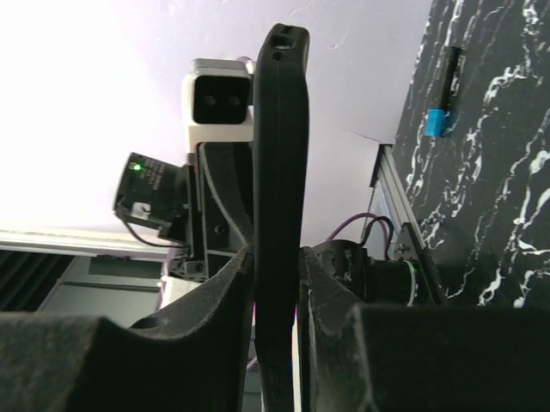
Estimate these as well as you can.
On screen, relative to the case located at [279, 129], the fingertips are lower.
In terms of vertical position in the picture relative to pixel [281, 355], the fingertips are further up.
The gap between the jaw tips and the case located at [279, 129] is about 6 centimeters.
